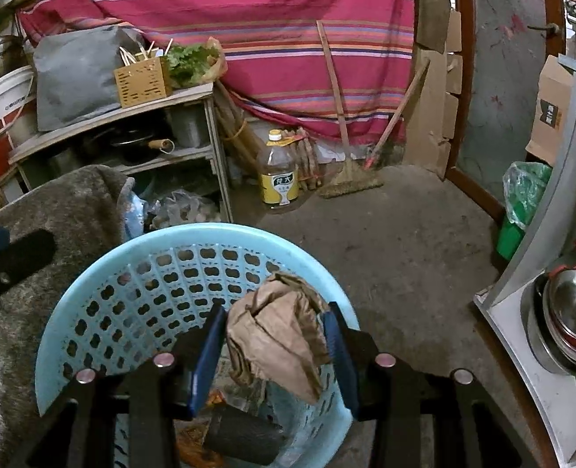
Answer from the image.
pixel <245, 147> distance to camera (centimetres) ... 106.6
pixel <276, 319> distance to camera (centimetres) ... 9.9
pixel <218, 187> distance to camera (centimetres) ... 104.6
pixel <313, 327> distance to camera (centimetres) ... 10.3
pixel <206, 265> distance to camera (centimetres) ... 27.5
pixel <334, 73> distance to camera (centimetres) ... 109.2
